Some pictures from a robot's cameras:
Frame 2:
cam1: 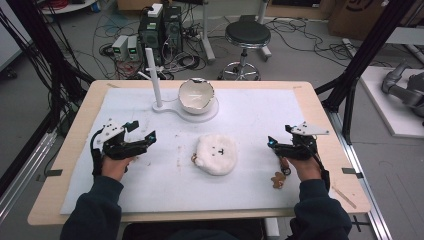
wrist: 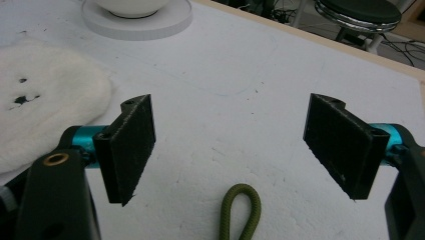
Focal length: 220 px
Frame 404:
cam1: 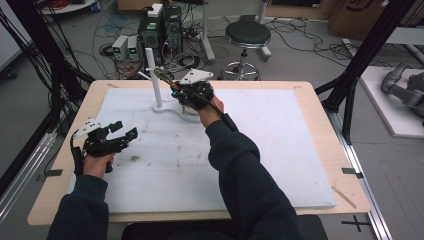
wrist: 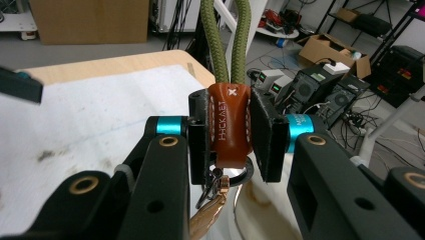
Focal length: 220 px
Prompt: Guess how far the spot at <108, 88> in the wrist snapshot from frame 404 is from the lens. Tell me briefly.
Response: Looks like 0.382 m.

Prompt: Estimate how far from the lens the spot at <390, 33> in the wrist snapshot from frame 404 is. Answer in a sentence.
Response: That's 2.177 m.

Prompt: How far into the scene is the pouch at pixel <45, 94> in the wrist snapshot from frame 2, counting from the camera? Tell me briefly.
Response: Somewhere near 0.215 m.

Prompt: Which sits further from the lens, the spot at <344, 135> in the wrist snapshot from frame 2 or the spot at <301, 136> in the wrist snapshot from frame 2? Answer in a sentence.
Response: The spot at <301, 136> in the wrist snapshot from frame 2 is the farther one.

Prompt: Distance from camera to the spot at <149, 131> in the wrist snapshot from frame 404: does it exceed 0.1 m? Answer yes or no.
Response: No.

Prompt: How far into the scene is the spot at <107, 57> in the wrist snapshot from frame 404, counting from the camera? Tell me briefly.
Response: 1.689 m from the camera.

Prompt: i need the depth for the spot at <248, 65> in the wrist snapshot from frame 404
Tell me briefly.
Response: Close to 2.054 m.

